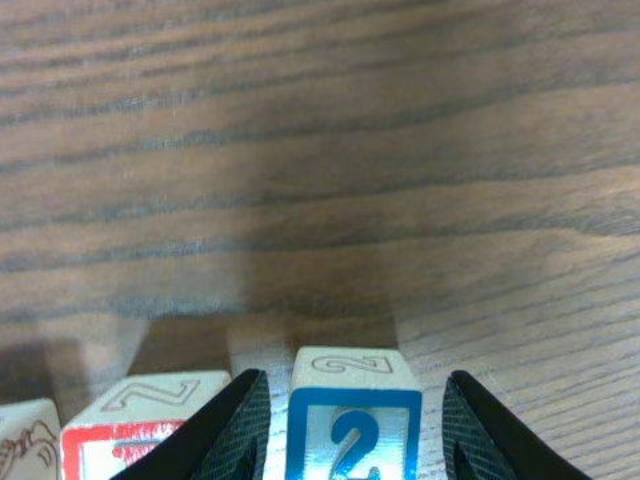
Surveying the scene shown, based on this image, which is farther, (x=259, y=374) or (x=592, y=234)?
(x=592, y=234)

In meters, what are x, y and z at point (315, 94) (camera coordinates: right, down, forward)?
(-0.001, -0.041, 0.123)

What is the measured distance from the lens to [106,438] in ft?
0.31

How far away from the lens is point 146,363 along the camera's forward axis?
126 mm

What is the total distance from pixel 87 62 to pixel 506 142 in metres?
0.12

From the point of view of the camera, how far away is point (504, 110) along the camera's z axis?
4.81 inches

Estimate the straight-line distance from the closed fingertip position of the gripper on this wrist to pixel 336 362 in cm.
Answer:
1.7

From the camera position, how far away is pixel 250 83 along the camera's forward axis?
12.3 centimetres

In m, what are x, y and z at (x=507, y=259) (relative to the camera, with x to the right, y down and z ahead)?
(0.055, 0.006, 0.124)

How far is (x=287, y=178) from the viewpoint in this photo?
0.12m

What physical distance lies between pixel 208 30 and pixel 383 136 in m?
0.06

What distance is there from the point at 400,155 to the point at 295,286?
0.05 meters

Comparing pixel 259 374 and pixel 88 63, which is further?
pixel 88 63

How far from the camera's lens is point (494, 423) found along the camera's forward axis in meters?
0.07

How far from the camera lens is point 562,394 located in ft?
0.41

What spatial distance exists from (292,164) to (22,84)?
7.6 cm

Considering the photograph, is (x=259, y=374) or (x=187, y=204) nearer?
(x=259, y=374)

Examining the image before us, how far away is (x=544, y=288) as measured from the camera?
124mm

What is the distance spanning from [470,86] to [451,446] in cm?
9.5

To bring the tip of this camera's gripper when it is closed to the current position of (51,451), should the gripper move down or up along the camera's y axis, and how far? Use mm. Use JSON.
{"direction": "down", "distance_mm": 24}

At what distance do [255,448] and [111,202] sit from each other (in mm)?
78

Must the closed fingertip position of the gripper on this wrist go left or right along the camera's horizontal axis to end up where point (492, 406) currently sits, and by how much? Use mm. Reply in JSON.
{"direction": "right", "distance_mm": 24}

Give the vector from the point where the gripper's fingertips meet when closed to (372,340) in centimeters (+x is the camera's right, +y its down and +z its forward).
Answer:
(0.9, -0.5, 3.0)

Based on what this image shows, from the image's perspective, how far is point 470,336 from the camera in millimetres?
125

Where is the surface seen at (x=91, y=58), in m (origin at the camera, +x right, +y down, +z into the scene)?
(-0.063, -0.050, 0.123)
